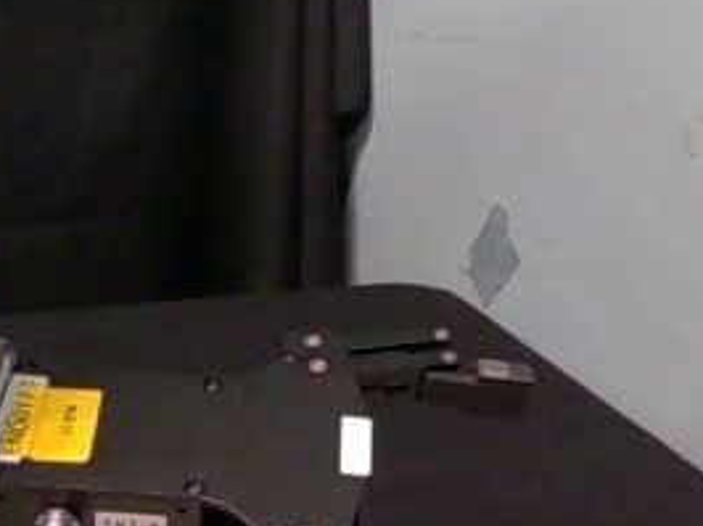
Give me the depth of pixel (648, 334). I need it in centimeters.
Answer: 58.4 centimeters
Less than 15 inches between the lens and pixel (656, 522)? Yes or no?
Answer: no
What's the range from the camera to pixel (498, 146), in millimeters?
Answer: 716 millimeters
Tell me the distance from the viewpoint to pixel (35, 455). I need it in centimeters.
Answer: 27.0 centimeters
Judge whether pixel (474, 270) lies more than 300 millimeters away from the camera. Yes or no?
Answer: yes
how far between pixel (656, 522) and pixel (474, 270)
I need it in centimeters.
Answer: 30.4 centimeters
